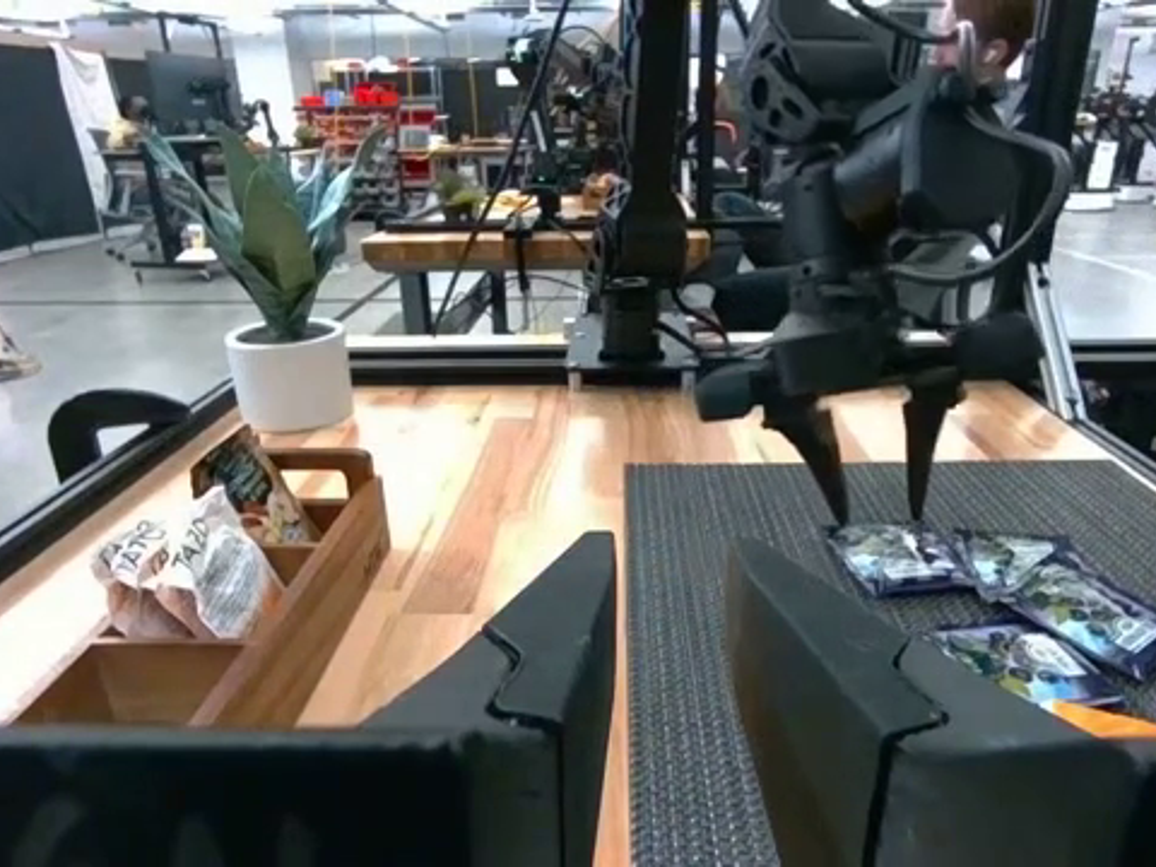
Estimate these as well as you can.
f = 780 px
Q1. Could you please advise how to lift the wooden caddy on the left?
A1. Lift it by its handle, keeping it level.

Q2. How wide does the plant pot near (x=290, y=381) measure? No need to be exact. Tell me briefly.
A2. 10 centimeters, roughly.

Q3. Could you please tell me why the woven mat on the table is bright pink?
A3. It isn't pink; the mat is dark grey.

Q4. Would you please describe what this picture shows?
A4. A robot's black gripper faces a wooden worktable with a potted plant, a wooden caddy holding packets, and a dark mat with shiny packets beneath another robot arm, in a busy workshop.

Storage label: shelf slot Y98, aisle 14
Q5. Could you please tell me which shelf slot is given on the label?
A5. The shelf slot given is Y98.

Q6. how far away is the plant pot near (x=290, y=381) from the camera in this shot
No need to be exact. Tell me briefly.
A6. Depth: 66 centimeters.

